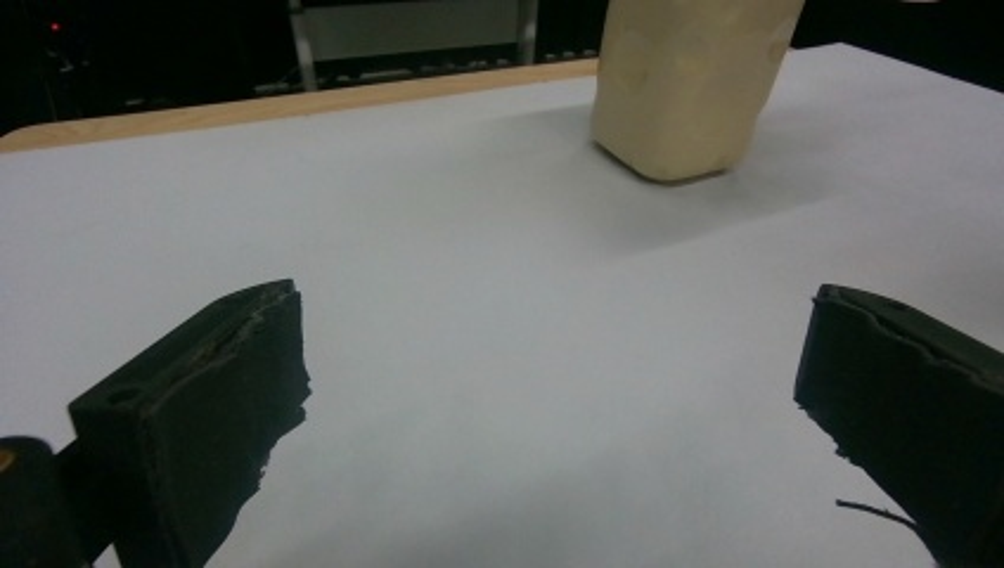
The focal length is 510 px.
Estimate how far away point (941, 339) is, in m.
0.068
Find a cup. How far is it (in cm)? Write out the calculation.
Location: (687, 81)
Opposite edges: (597, 91), (770, 91)
Span in pixels = 770 - 597 = 173 px
Physical span: about 9.7 cm
Depth = focal length * physical span / span in pixels = 510 * 9.7 / 173 = 28.6 cm
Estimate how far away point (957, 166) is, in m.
0.357
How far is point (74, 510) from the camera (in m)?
0.056
